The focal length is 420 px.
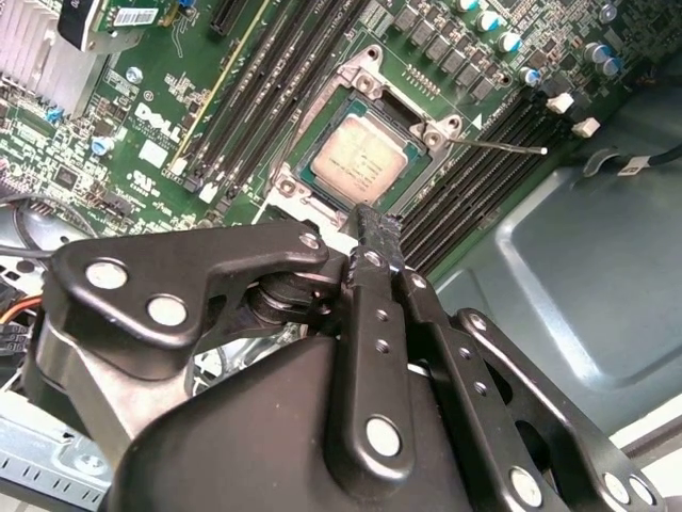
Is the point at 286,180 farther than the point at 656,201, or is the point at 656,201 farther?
the point at 286,180

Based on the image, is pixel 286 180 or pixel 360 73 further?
pixel 286 180

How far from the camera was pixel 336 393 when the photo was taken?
7.1 cm

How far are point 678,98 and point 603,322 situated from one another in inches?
4.43

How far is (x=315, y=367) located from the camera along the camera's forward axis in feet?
0.260

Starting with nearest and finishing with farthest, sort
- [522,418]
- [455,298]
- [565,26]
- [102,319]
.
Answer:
[102,319]
[522,418]
[565,26]
[455,298]

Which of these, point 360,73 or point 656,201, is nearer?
point 656,201

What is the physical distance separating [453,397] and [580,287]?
13.3cm

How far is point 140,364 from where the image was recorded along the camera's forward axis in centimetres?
6.5

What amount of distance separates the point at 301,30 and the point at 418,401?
0.612ft

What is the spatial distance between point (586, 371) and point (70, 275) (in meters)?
0.168

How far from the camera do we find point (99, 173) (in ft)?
0.804

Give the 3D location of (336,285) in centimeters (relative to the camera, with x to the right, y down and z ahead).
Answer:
(-0.1, 0.9, 11.6)

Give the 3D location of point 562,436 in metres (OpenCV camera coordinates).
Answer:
(0.049, 0.041, 0.093)

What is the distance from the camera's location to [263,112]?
223 millimetres

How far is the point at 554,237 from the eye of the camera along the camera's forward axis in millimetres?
216

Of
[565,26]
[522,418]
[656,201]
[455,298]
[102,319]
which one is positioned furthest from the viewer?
[455,298]

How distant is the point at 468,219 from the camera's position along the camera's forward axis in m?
0.253

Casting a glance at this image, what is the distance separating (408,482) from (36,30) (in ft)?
0.824

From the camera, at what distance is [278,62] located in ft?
0.693

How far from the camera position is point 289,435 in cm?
6.4

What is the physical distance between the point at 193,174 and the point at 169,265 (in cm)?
16.3

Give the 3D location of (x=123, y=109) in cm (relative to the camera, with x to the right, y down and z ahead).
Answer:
(-11.7, -7.8, 22.6)
